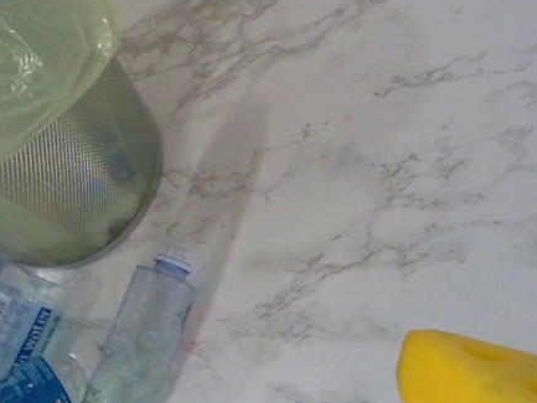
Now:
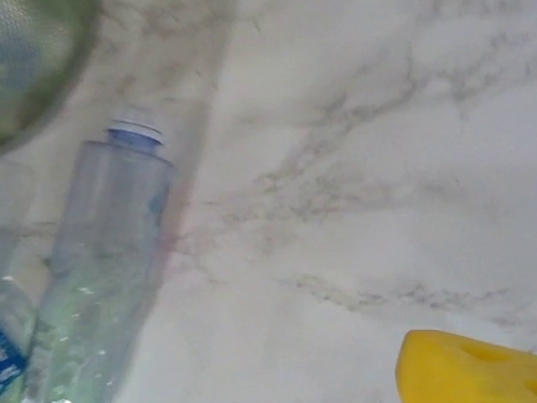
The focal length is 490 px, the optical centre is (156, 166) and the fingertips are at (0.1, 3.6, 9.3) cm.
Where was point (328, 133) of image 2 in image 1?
[309, 279]
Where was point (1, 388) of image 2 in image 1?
out of view
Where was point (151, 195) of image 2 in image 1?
[179, 309]
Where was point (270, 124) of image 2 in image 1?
[269, 268]
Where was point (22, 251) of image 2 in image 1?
[84, 338]
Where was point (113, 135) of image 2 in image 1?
[157, 263]
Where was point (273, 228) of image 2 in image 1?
[263, 344]
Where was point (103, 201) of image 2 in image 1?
[145, 309]
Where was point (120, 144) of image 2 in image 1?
[162, 270]
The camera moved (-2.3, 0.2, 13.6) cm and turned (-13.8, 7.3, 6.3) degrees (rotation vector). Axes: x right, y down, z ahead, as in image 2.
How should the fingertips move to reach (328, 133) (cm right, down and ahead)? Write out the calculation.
In image 1: (309, 279)
Lens distortion: small
Without the rotation = (309, 279) rotated by (13.8, -7.3, -6.3) degrees = (245, 144)
Disparity in x = 245 − 328 = -83 px
Pixels from centre = 245 − 156 = 89 px
Depth = (focal length × move right − pixels from centre × move ahead) ÷ disparity = (490 × (-2.3) − 89 × 13.6) ÷ (-83) = (-1127 − 1210.4) ÷ (-83) = -2337.4 ÷ (-83) = 28.2 cm
Right of the camera = (x − centre x) × depth ÷ focal length = (328 − 156) × 28.2 ÷ 490 = 9.9 cm
Down from the camera = (y − centre y) × depth ÷ focal length = (133 − 166) × 28.2 ÷ 490 = -1.9 cm
Offset = (right, down, depth) − fingertips = (9.9, -1.9, 28.2) − (0.1, 3.6, 9.3) = (9.8, -5.5, 18.9) cm
Between the fingers? no
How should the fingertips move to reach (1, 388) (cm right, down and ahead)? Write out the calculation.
In image 1: out of view, so can't triangulate
Estimated depth ≈ 26.0 cm
Right of the camera = (x − centre x) × depth ÷ focal length = (1 − 156) × 26.0 ÷ 490 = -8.2 cm
Down from the camera = (y − centre y) × depth ÷ focal length = (388 − 166) × 26.0 ÷ 490 = 11.8 cm
Offset = (right, down, depth) − fingertips = (-8.2, 11.8, 26.0) − (0.1, 3.6, 9.3) = (-8.3, 8.2, 16.7) cm
Between the fingers? no
